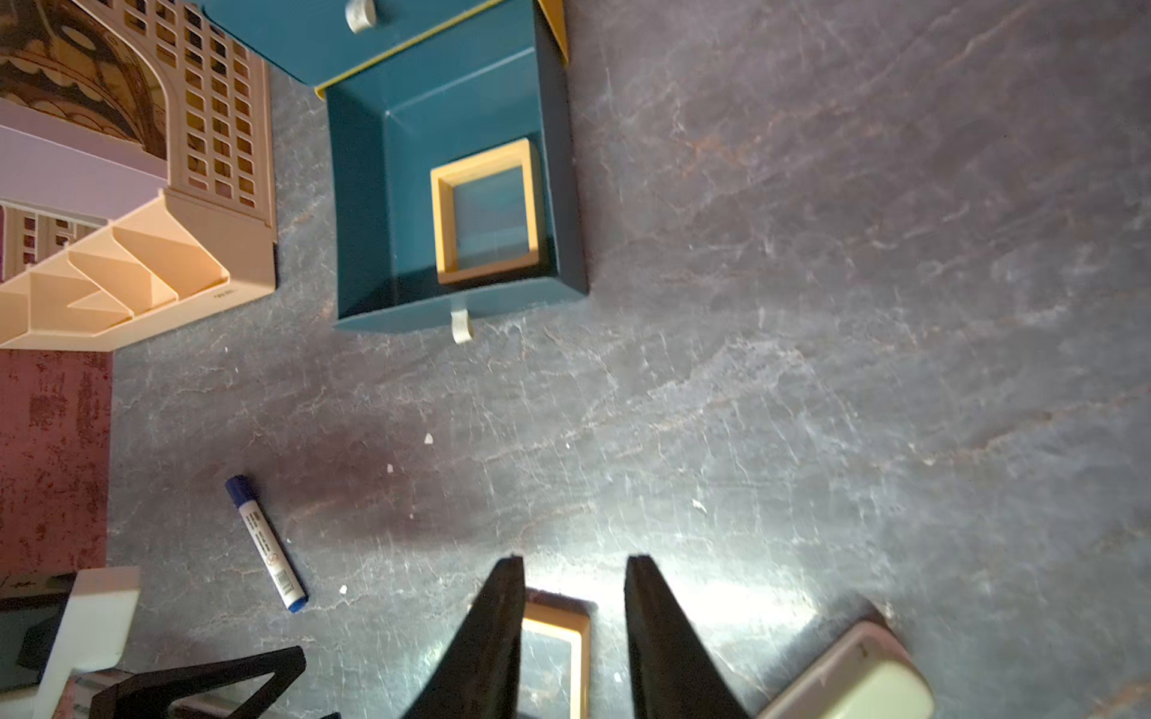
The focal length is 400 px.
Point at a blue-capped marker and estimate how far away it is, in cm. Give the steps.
Position in the image: (267, 543)
Edges: (234, 476), (300, 609)
Apparent span = √((300 − 234)² + (609 − 476)²) = 148 px
Physical span ≈ 14.3 cm
Distance = focal length × physical span ÷ apparent span = 400 × 14.3 ÷ 148 = 38.6 cm
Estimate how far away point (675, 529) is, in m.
0.268
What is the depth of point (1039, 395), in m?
0.209
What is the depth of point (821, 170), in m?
0.251
